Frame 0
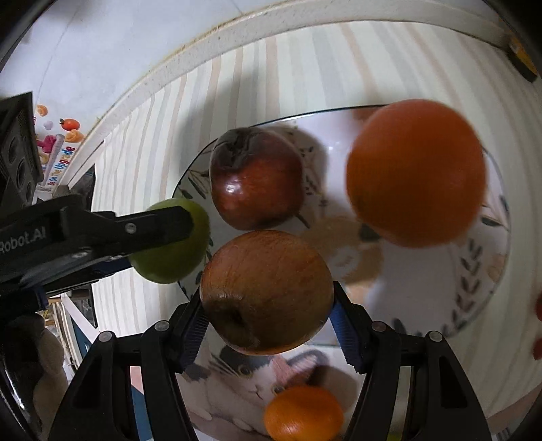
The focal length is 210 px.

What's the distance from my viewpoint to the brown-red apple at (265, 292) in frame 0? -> around 7.6 cm
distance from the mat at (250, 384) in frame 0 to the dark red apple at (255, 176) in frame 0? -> around 19.2 cm
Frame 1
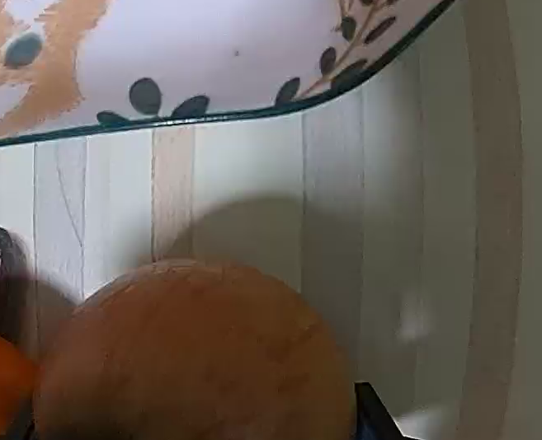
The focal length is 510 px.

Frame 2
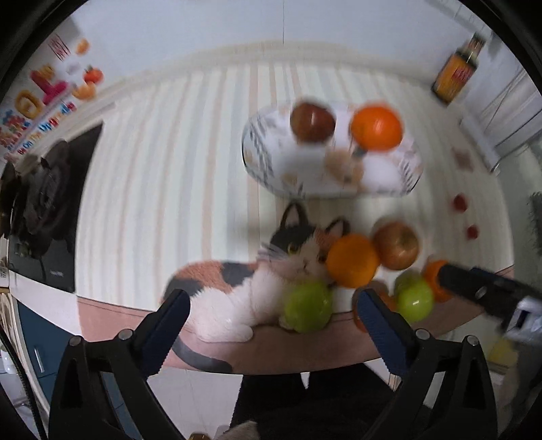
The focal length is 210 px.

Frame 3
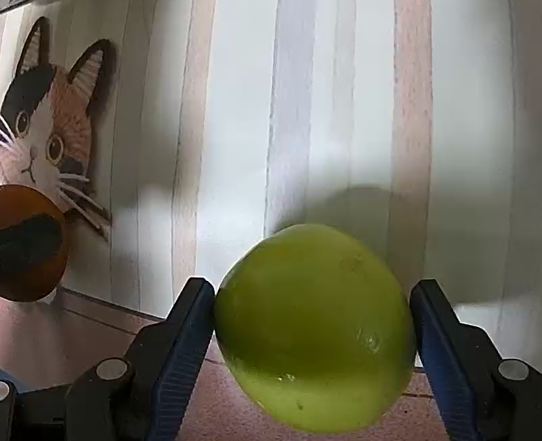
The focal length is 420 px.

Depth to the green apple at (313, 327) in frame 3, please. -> around 9.6 cm
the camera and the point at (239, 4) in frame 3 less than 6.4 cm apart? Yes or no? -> no
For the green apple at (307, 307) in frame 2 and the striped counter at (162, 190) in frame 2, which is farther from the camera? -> the striped counter
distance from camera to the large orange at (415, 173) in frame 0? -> around 6.2 cm
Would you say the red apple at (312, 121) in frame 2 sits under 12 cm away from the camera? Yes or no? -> no
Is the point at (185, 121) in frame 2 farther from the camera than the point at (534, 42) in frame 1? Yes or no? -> yes
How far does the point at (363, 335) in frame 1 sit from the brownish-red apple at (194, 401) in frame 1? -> around 6.6 cm
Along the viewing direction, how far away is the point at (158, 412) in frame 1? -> around 6.9 cm
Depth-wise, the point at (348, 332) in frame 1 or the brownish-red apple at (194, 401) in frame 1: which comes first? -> the brownish-red apple at (194, 401) in frame 1
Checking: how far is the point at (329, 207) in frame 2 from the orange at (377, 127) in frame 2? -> around 12.6 cm
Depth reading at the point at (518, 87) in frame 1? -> around 12.1 cm
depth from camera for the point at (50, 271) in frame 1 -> around 13.9 cm
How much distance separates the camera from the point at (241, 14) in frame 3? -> around 14.6 cm
